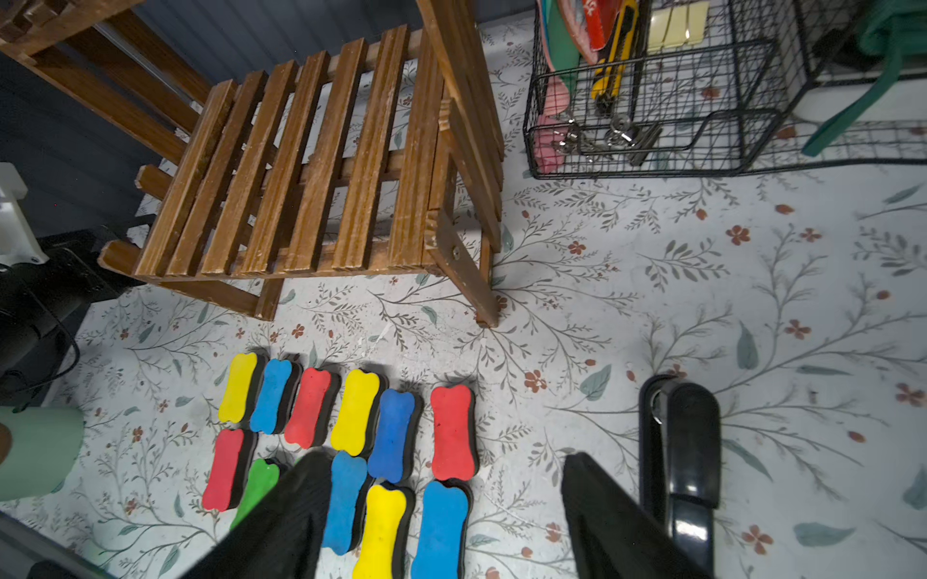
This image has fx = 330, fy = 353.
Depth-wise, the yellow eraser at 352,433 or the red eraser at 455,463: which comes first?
red eraser
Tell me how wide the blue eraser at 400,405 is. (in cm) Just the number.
3.6
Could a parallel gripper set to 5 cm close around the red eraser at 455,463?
yes
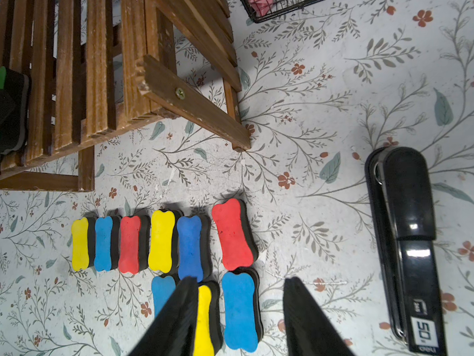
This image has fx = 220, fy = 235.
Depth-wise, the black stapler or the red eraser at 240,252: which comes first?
black stapler
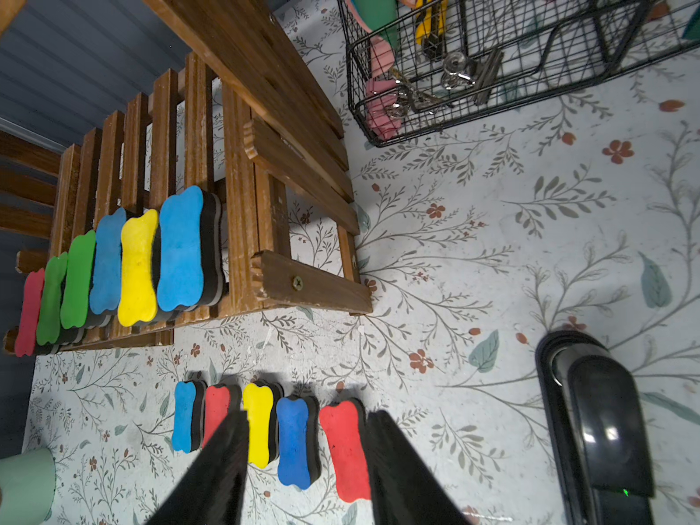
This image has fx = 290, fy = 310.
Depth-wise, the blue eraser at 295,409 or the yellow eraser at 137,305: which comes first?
yellow eraser
